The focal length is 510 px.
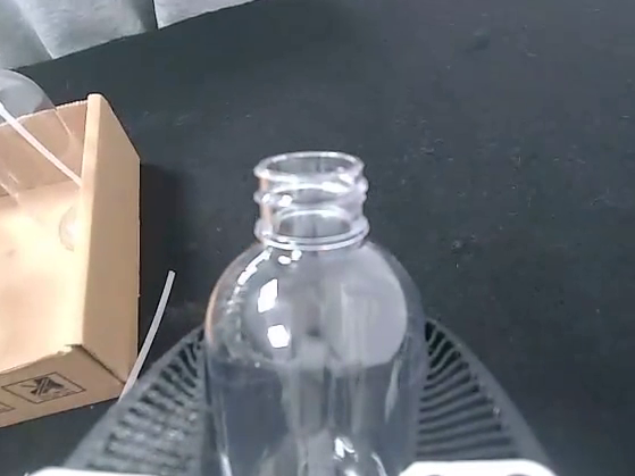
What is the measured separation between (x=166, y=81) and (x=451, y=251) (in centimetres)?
21.7

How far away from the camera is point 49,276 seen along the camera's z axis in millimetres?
268

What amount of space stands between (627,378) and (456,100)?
0.16 m

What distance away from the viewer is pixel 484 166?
0.26m

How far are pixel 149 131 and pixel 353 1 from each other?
0.517 feet

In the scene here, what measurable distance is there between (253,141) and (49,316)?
0.14 metres

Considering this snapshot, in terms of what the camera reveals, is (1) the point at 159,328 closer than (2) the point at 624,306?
No

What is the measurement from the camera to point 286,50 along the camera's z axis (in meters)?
0.33

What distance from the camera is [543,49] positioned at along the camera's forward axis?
11.32 inches

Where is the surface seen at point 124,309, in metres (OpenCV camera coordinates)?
(-0.087, 0.032, 0.235)

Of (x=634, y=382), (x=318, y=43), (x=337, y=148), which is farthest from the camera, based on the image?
(x=318, y=43)

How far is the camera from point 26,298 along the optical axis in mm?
264

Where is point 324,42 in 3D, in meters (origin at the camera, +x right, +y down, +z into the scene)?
(0.004, -0.123, 0.326)

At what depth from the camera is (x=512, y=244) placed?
231mm

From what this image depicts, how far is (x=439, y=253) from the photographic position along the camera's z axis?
0.773 feet

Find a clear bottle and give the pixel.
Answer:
(310, 215)

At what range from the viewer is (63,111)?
24.7cm

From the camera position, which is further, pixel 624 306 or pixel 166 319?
pixel 166 319
